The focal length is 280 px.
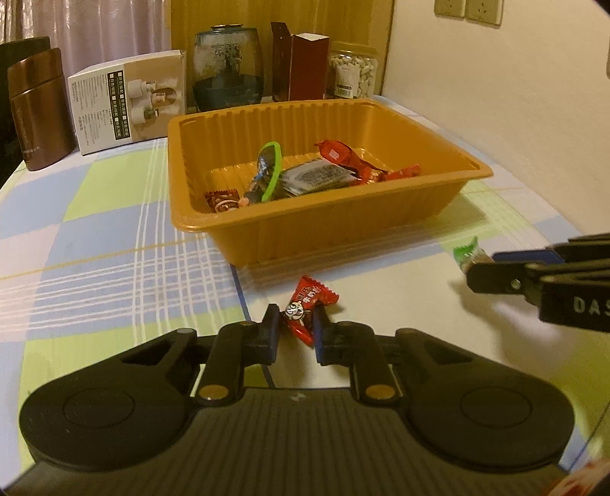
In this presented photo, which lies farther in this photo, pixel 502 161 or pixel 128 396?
pixel 502 161

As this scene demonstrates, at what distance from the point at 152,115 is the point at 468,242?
1.459 feet

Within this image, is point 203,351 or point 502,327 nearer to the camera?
point 203,351

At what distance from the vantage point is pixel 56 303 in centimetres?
15.9

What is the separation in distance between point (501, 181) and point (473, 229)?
0.184 m

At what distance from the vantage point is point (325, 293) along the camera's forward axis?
0.529 feet

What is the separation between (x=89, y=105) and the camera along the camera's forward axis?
0.989ft

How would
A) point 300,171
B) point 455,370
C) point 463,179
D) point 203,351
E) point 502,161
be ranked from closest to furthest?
point 455,370 → point 203,351 → point 463,179 → point 300,171 → point 502,161

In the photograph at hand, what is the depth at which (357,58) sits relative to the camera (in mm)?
457

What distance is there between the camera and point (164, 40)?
1.326 ft

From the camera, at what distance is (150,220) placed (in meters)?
0.241

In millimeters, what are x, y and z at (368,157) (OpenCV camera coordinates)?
(92, -110, 355)

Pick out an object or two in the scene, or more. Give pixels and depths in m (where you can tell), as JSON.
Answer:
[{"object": "brown flask", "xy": [38, 111]}, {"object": "nut jar", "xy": [352, 74], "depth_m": 0.477}, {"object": "dark red carton", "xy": [301, 61], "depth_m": 0.415}, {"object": "green candy", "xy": [467, 255], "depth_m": 0.161}, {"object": "orange plastic tray", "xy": [450, 179], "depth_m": 0.194}, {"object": "red wrapped candy", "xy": [307, 310]}]

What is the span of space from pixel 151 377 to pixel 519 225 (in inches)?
14.72

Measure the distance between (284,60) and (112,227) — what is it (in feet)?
1.310

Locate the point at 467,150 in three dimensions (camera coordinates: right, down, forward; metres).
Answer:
(0.306, -0.164, 0.430)

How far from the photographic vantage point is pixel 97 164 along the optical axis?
32.2 cm

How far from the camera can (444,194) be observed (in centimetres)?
22.3
